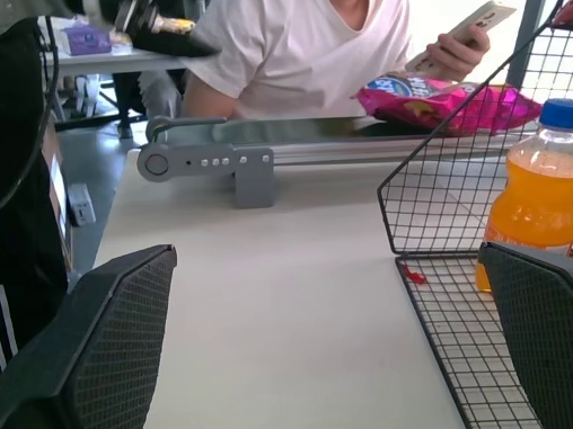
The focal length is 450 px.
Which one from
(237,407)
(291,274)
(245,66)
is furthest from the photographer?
(245,66)

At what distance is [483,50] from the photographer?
2.375 feet

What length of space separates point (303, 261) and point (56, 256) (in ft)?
2.62

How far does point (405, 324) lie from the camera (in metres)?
0.34

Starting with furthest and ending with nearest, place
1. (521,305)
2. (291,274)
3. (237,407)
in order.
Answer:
(291,274) > (237,407) > (521,305)

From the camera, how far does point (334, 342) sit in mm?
318

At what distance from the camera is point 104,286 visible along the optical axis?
0.07 metres

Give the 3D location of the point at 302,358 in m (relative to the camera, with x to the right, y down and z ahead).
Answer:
(0.011, 0.100, 0.304)

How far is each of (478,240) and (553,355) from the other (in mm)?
396

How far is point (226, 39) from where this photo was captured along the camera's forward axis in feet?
2.43

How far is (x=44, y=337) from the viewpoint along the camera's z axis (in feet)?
0.20

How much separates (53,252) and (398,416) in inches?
36.46

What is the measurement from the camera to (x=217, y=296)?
0.36 metres

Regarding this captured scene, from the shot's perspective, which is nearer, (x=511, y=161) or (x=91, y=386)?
(x=91, y=386)

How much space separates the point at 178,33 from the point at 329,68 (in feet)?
1.52

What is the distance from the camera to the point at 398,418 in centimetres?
26.3

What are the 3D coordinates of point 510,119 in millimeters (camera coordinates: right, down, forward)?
(232, -98, 459)

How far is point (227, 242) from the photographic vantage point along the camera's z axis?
17.12 inches

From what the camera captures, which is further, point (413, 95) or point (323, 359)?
point (413, 95)

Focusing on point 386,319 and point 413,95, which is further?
point 413,95

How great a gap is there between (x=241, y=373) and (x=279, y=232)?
18.5 centimetres

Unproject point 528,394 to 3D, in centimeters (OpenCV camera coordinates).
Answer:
(4.5, 3.4, 8.1)

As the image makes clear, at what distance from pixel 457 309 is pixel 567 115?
0.16 metres
